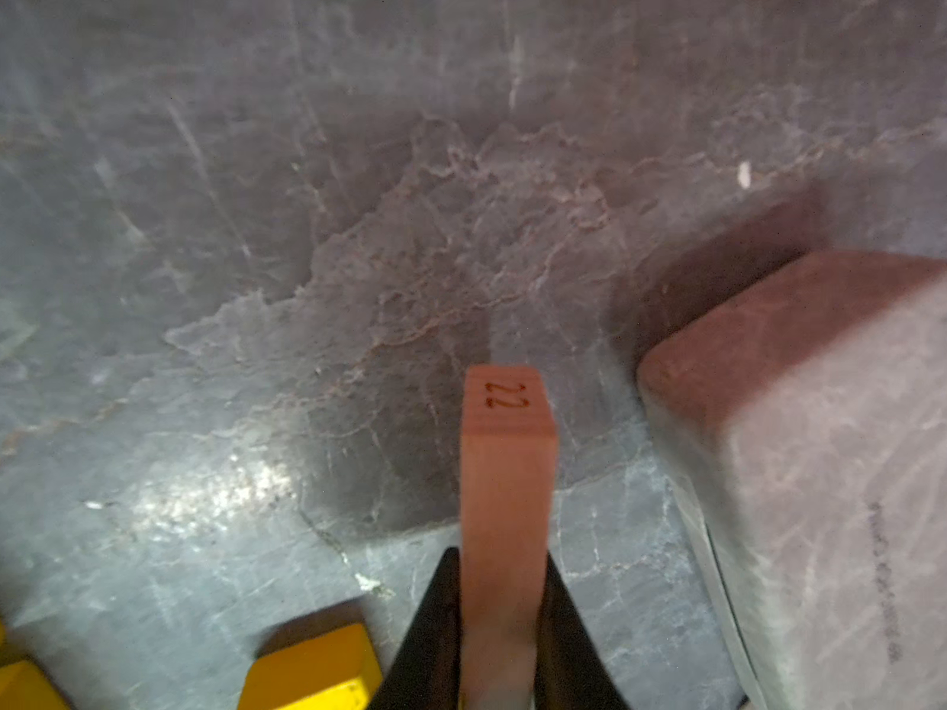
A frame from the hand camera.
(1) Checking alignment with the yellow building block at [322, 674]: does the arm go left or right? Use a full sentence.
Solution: To bring the tool in line with the yellow building block at [322, 674], nudge it left.
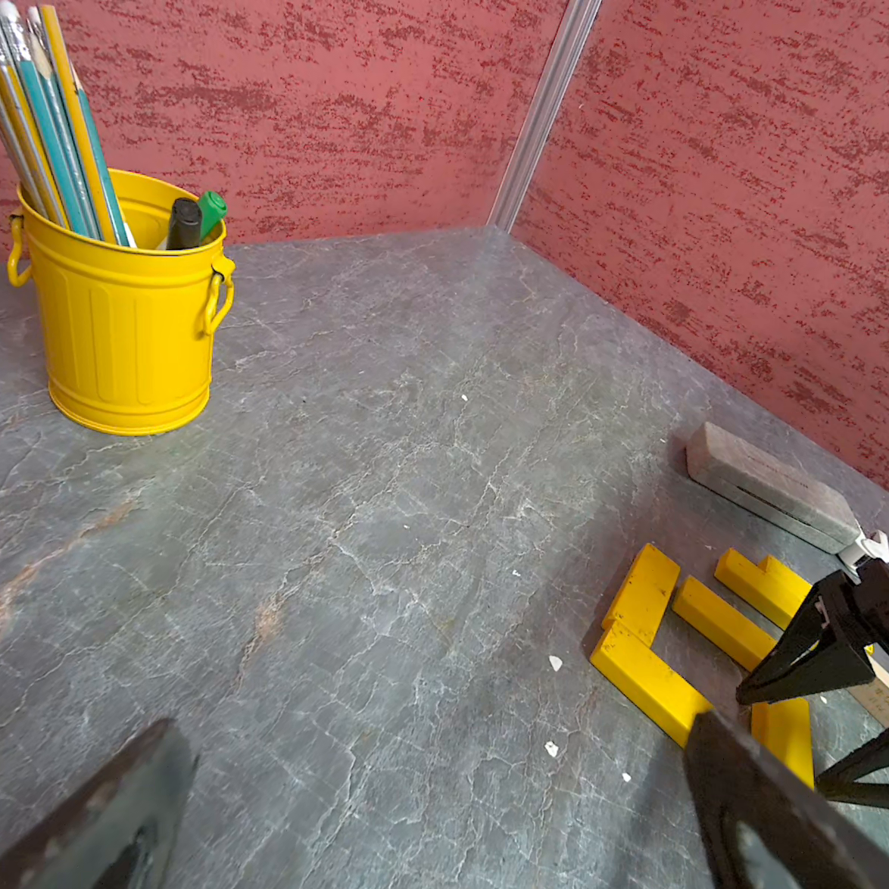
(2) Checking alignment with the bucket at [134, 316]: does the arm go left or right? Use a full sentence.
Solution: To bring the tool in line with the bucket at [134, 316], nudge it left.
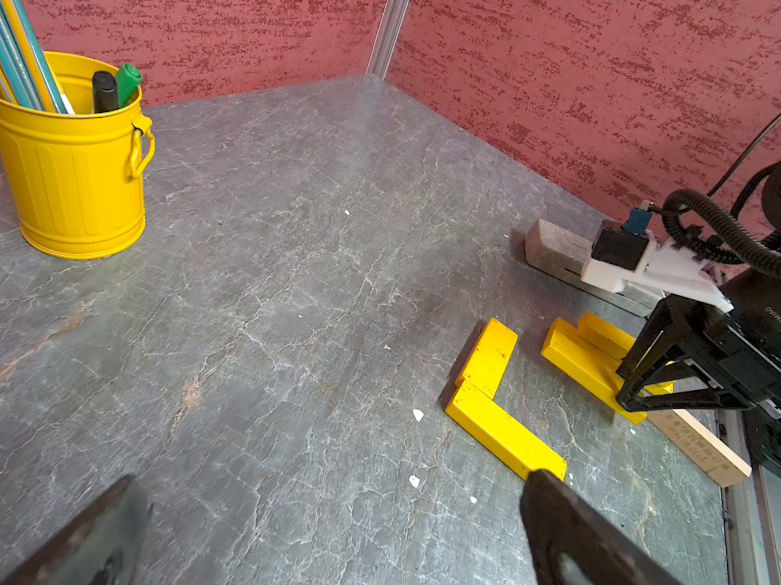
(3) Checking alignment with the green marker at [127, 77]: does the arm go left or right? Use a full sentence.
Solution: To bring the tool in line with the green marker at [127, 77], nudge it left.
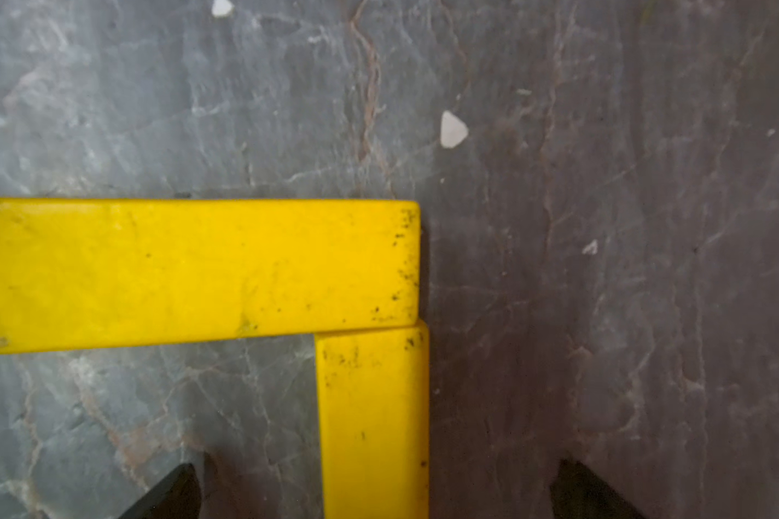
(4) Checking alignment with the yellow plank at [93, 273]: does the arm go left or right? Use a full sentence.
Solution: To bring the tool in line with the yellow plank at [93, 273], nudge it left.
